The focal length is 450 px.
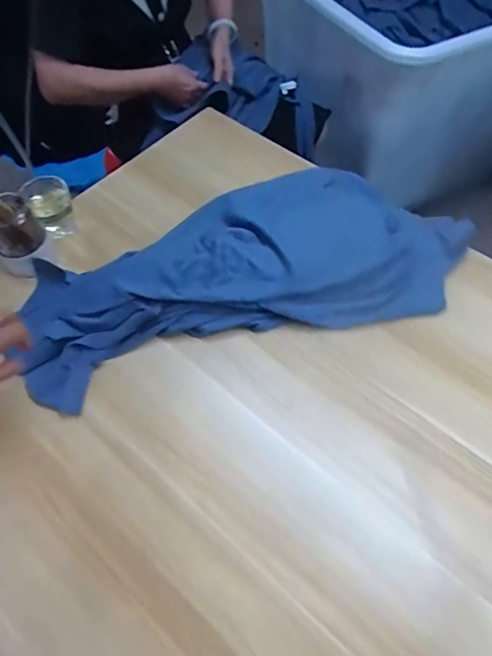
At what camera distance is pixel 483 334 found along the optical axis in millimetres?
644

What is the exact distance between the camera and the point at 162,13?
1043mm

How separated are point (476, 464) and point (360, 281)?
286mm

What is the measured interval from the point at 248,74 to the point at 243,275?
2.411ft

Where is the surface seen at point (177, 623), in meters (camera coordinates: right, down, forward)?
(-0.087, 0.375, 0.569)

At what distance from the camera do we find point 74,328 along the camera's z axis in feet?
2.034

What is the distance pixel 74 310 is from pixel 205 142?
470mm

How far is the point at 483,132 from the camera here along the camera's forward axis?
1456mm

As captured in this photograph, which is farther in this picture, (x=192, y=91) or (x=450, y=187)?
(x=450, y=187)

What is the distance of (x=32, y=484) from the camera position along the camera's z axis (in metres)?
0.547

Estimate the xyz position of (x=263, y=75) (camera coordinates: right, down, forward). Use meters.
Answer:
(0.047, -0.658, 1.171)

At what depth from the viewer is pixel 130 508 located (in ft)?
1.913

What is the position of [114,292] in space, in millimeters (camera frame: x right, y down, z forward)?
(-180, -48, 614)

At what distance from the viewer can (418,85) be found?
116.0 cm

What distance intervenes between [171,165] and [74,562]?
0.699m

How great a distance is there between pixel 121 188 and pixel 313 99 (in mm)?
625

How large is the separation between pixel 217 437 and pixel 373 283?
0.318 m

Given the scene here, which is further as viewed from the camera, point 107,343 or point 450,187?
point 450,187

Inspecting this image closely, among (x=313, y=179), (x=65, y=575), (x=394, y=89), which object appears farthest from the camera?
(x=394, y=89)

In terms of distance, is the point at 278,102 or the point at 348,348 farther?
the point at 278,102

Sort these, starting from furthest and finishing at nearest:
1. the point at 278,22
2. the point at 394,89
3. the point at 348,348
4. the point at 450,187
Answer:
the point at 450,187 → the point at 278,22 → the point at 394,89 → the point at 348,348

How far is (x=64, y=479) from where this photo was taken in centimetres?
56.0

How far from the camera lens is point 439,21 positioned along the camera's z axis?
1182 mm
